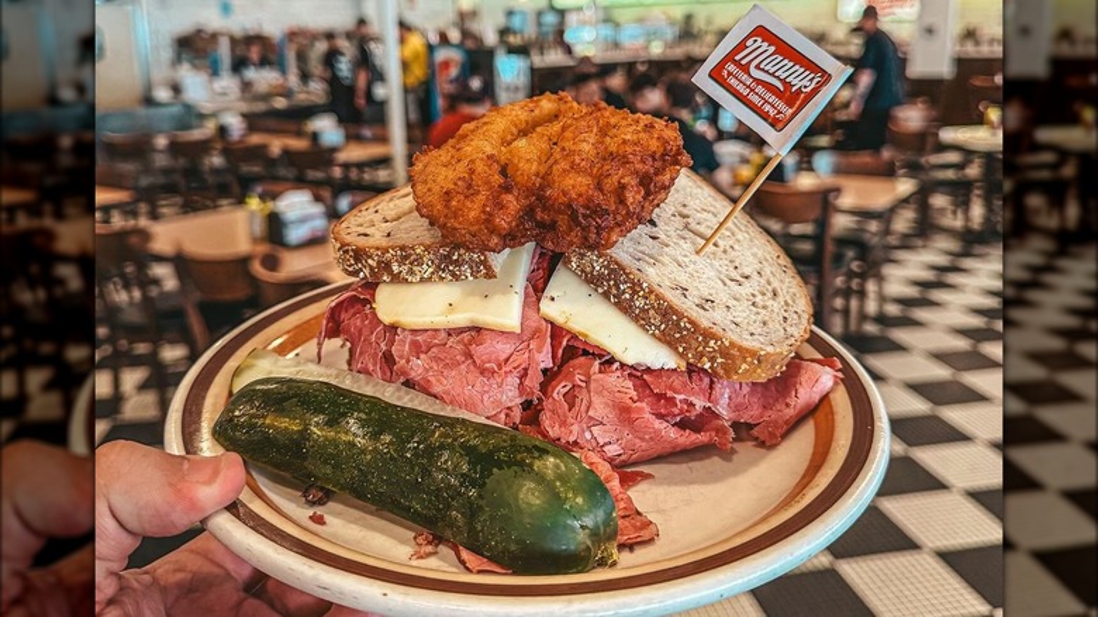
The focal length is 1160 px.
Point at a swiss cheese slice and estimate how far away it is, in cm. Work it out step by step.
Pixel: (459, 299)
Edge pixels: (377, 313), (525, 288)
Apparent size = √((525 - 377)² + (313 - 288)²) = 150 px
Physical size ≈ 5.3 cm
Depth = focal length · physical size / apparent size = 1160 · 5.3 / 150 = 41.0 cm
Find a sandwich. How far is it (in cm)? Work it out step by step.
Pixel: (582, 310)
Edge pixels: (337, 259), (839, 365)
Apparent size = √((839 - 337)² + (365 - 259)²) = 513 px
Physical size ≈ 18.3 cm
Depth = focal length · physical size / apparent size = 1160 · 18.3 / 513 = 41.4 cm
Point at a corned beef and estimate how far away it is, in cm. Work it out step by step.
Pixel: (673, 406)
Edge pixels: (541, 414), (834, 386)
Apparent size = √((834 - 541)² + (414 - 386)²) = 294 px
Physical size ≈ 10.4 cm
Depth = focal length · physical size / apparent size = 1160 · 10.4 / 294 = 41.0 cm
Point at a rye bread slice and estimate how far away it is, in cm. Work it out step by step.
Pixel: (704, 289)
Edge pixels: (569, 252), (803, 340)
Apparent size = √((803 - 569)² + (340 - 252)²) = 250 px
Physical size ≈ 9.3 cm
Depth = focal length · physical size / apparent size = 1160 · 9.3 / 250 = 43.2 cm
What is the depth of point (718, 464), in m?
0.41
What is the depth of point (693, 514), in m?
0.39
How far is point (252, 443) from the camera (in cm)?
37.8
